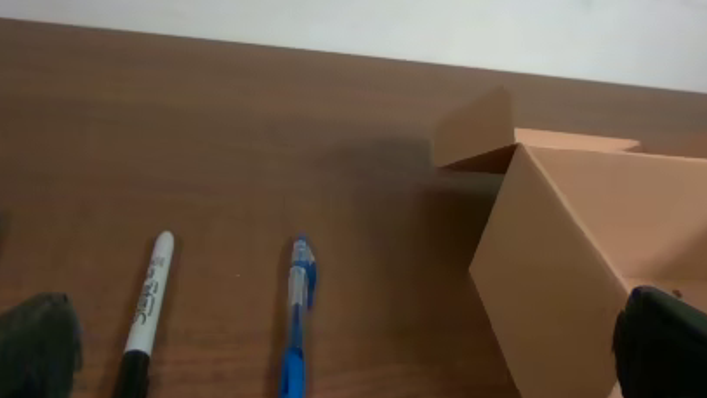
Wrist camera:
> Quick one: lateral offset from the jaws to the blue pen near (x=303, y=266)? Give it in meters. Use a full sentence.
To be in line with the blue pen near (x=303, y=266), the fingertips should slide 0.03m to the left.
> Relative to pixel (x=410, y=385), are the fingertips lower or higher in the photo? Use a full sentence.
In the photo, the fingertips appear higher than pixel (x=410, y=385).
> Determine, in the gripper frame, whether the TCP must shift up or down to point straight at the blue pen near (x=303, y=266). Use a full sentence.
To aim directly at the blue pen near (x=303, y=266), the end effector must shift, in its own frame, down.
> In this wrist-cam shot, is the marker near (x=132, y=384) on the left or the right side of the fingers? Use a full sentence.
Aligning the TCP with the marker near (x=132, y=384) requires a shift to the left.
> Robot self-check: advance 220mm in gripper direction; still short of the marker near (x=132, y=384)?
Nope.
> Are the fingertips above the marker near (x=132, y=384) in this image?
Yep.
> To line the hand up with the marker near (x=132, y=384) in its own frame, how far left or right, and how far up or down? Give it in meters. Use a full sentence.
The alignment correction needed for the marker near (x=132, y=384) in the gripper's own frame is 0.10m to the left and 0.14m down.
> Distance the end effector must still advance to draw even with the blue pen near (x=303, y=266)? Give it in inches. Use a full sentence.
Along where the gripper points, the separation between its tips and the blue pen near (x=303, y=266) is 8in.
